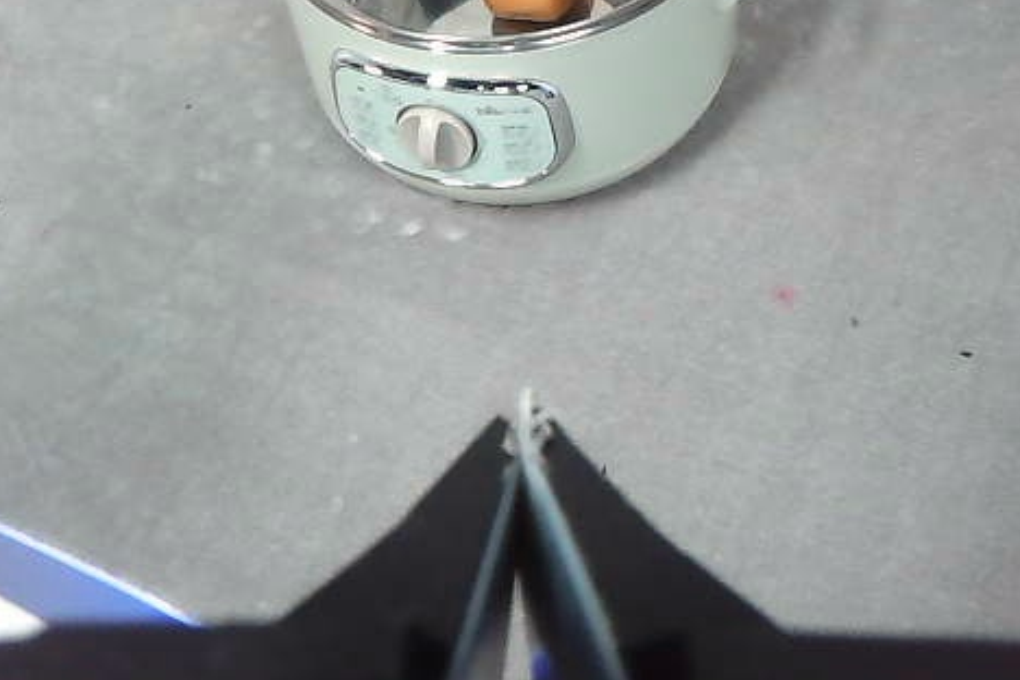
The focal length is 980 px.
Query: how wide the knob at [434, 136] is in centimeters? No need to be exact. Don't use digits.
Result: four centimetres
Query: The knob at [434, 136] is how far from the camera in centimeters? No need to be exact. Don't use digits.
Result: forty-six centimetres
